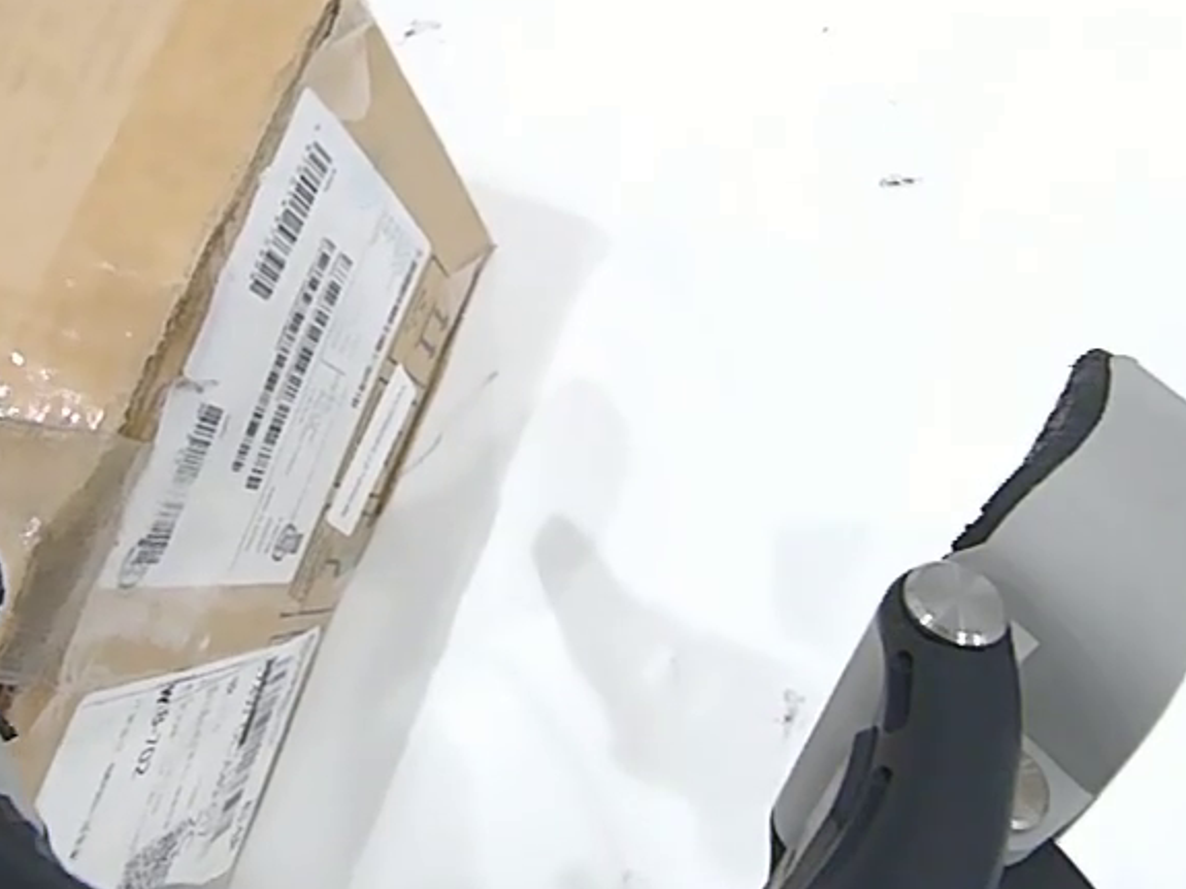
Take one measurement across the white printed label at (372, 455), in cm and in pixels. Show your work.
Real span ~ 5.0 cm
Edges: (337, 531), (410, 376)
Span in pixels = sqrt((410 - 337)**2 + (531 - 376)**2) = 171 px
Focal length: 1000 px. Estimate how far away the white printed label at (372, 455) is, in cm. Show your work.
Depth = focal length * real span / span in pixels = 1000 * 5.0 / 171 = 29.2 cm
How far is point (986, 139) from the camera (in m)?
0.32
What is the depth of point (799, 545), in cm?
30.0
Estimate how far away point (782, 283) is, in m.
0.32
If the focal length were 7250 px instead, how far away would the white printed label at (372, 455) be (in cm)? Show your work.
Depth = focal length * real span / span in pixels = 7250 * 5.0 / 171 = 212.0 cm
